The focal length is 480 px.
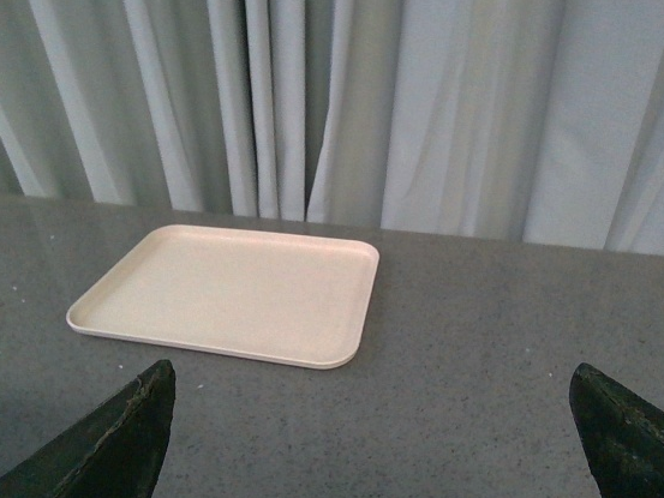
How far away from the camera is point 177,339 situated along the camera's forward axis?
1.553 feet

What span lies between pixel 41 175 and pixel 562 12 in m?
0.78

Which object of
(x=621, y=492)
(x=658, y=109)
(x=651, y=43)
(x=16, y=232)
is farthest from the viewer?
(x=16, y=232)

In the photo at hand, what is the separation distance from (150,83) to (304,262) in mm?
311

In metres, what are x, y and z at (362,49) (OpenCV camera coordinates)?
(0.036, -0.237, 0.577)

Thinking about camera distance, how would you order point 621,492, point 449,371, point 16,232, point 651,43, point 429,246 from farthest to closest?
1. point 16,232
2. point 429,246
3. point 651,43
4. point 449,371
5. point 621,492

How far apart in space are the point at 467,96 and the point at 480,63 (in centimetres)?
3.7

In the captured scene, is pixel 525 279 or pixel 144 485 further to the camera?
pixel 525 279

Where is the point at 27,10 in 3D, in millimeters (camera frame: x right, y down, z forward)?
(-406, -318, 648)

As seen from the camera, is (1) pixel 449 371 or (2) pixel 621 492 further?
(1) pixel 449 371

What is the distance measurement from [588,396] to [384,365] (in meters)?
0.36

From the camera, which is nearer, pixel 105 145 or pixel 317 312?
pixel 317 312

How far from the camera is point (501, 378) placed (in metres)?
0.43

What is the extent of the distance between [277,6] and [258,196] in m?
0.26

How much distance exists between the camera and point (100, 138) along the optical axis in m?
0.70

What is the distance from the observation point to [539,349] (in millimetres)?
460

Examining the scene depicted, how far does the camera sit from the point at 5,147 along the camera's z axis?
0.76 meters

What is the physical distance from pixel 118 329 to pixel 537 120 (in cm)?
53.3

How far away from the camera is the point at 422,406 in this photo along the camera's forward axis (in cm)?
40.2

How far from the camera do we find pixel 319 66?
592mm

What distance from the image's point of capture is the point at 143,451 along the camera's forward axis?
8.3 cm

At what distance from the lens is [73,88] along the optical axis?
660 millimetres

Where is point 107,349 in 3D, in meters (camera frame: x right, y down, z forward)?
(-0.222, 0.100, 0.467)
